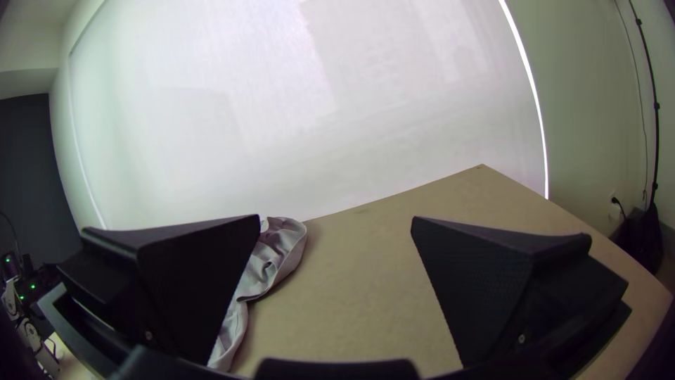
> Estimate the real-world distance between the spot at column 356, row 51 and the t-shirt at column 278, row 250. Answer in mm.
approx. 482 millimeters
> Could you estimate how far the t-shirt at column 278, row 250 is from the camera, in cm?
approx. 44.7 centimeters
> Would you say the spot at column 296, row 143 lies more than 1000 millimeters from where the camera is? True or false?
false
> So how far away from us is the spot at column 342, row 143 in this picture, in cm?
approx. 58.1 centimeters
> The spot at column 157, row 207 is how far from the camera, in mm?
approx. 680 millimeters
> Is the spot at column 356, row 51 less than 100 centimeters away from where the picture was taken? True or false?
true
